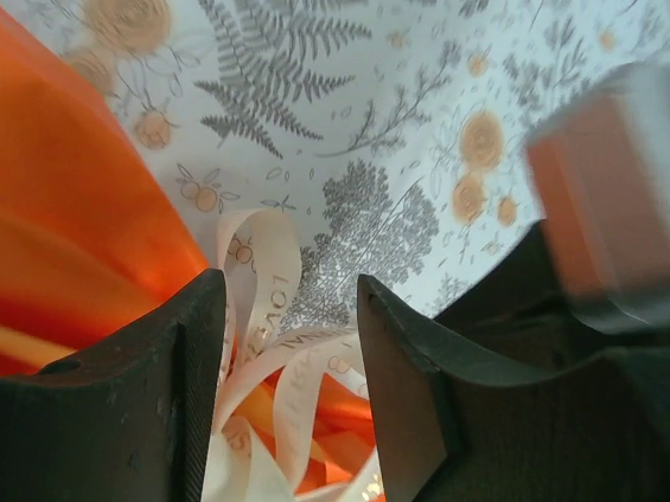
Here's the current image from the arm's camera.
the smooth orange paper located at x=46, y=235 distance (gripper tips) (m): 0.075
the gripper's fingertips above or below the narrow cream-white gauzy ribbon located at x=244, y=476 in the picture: above
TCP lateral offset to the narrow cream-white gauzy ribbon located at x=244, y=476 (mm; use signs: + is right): -17
